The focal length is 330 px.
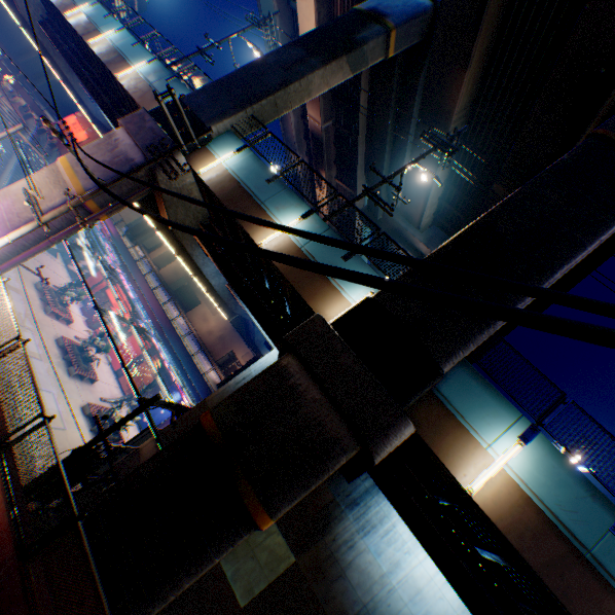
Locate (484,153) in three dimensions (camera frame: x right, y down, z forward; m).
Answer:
(11.39, -9.84, 21.07)

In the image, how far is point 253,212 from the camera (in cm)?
1311

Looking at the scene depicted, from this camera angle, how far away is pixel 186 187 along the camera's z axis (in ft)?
50.6

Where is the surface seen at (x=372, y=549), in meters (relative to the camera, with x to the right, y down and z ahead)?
(3.01, 11.14, 15.02)

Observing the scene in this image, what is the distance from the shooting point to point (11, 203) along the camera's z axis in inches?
545

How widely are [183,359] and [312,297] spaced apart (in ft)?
85.4

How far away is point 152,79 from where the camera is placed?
18111mm

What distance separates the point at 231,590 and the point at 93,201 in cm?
1823

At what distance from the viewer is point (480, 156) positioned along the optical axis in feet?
69.1

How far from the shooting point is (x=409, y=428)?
27.6 feet

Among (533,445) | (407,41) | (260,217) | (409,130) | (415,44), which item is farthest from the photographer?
(409,130)

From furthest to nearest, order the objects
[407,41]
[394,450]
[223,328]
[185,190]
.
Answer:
1. [223,328]
2. [407,41]
3. [185,190]
4. [394,450]

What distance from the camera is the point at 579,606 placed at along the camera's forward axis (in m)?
7.05

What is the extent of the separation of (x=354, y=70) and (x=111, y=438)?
2859 centimetres

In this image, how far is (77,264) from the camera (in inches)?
880

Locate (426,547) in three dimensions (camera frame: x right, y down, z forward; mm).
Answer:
(3849, 7779, 10556)

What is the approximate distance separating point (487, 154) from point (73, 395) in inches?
1318

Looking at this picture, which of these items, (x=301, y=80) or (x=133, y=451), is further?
(x=133, y=451)

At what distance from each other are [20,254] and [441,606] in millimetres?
23102

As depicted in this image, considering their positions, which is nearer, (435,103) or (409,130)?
(435,103)

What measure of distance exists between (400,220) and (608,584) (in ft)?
86.8

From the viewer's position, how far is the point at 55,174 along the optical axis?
1438cm

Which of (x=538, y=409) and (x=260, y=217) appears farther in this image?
(x=260, y=217)
